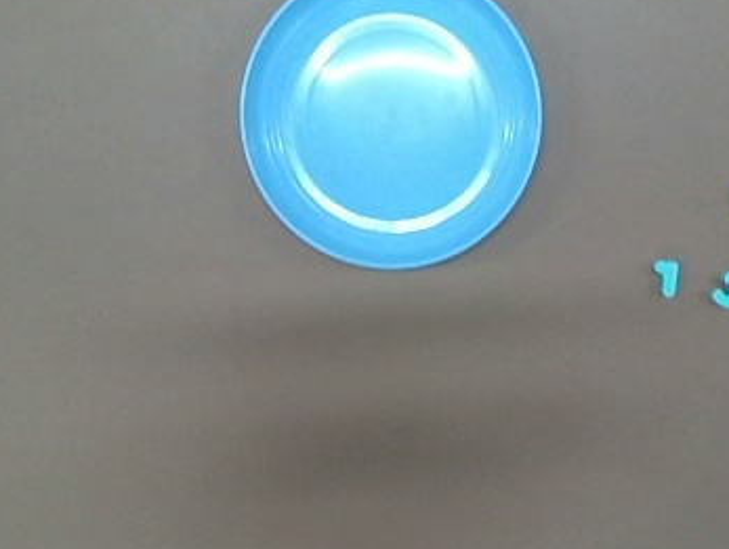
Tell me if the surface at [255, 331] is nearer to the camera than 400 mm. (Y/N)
N
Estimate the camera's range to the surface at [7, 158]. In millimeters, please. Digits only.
585
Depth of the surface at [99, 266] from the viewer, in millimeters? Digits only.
594
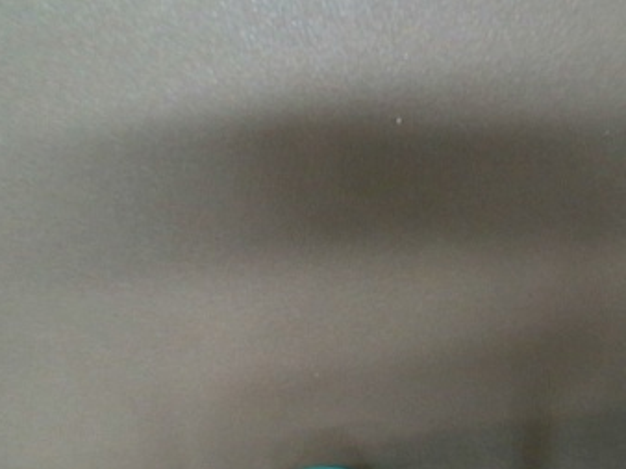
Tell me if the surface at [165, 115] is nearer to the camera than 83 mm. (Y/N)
N
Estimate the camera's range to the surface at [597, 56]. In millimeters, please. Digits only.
129
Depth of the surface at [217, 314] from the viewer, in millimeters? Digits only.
148
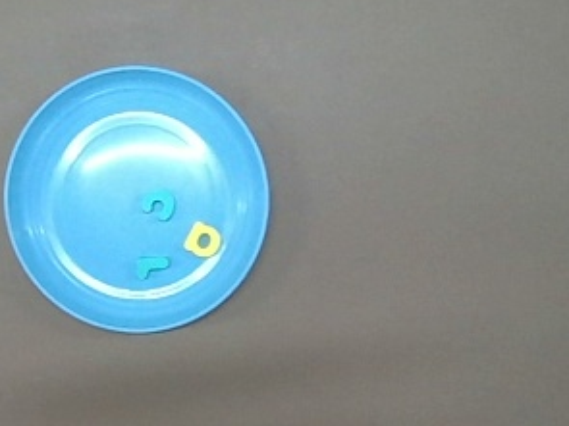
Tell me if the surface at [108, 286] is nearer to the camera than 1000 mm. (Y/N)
Y
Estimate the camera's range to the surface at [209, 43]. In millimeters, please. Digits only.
584
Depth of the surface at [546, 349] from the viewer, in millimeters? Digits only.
623
